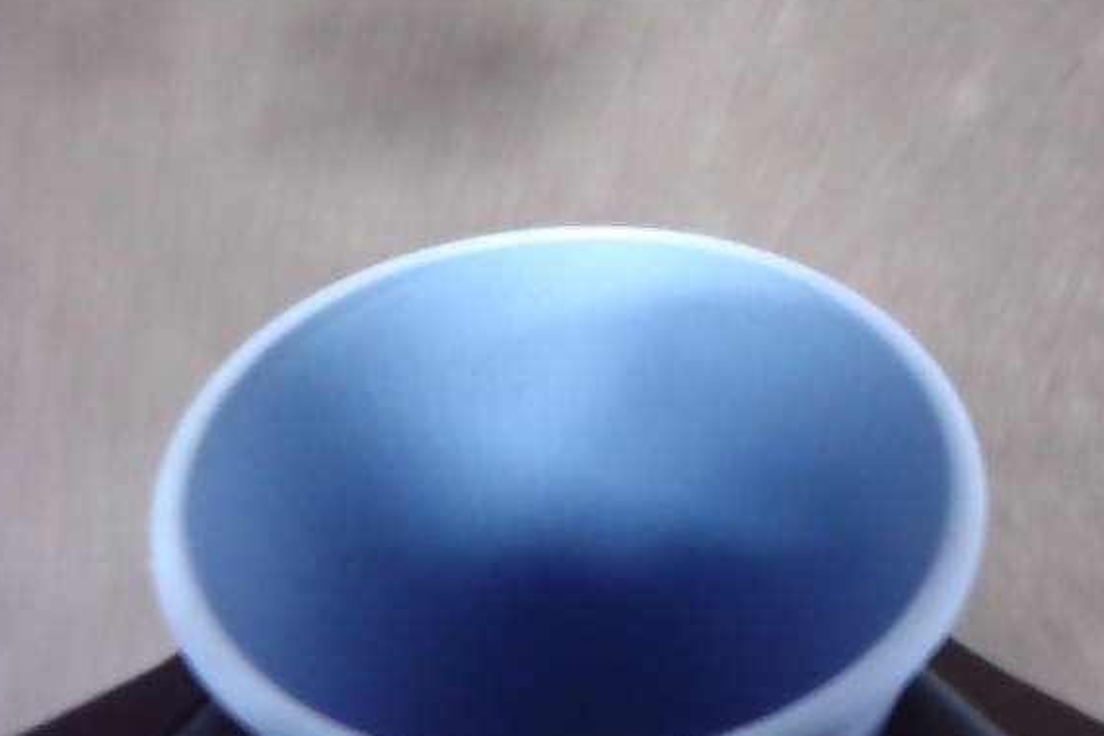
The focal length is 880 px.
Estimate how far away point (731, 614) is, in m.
0.133
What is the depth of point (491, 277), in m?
0.114
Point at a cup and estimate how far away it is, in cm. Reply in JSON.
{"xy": [557, 524], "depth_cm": 13.6}
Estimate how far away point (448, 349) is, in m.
0.116
